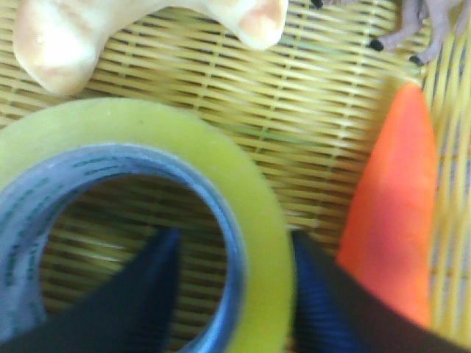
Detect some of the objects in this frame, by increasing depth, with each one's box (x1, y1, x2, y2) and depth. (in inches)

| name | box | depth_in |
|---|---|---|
| yellow tape roll | [0, 99, 294, 353] | 4.0 |
| beige animal figurine | [13, 0, 288, 95] | 5.5 |

